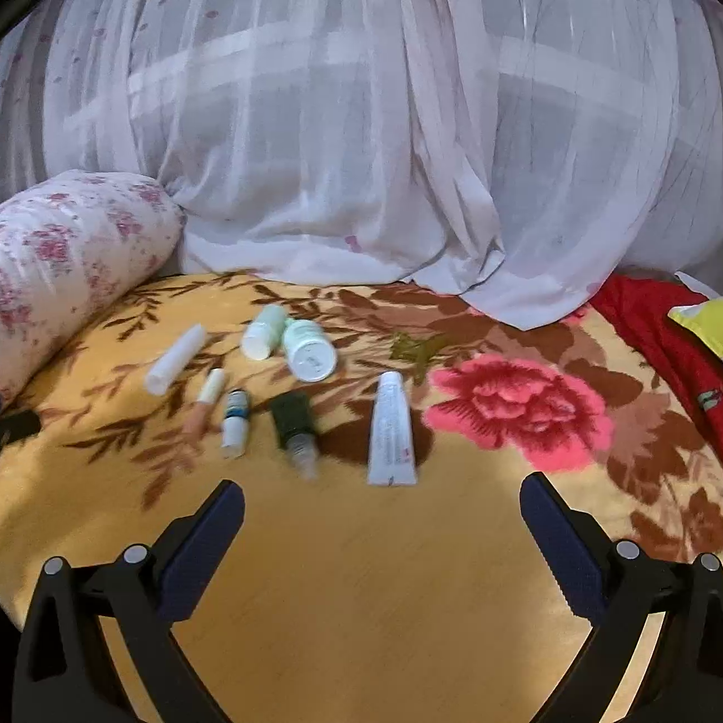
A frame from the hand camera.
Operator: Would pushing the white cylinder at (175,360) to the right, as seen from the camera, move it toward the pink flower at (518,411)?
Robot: yes
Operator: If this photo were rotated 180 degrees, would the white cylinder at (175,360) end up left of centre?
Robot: no
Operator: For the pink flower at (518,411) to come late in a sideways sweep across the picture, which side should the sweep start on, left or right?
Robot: left
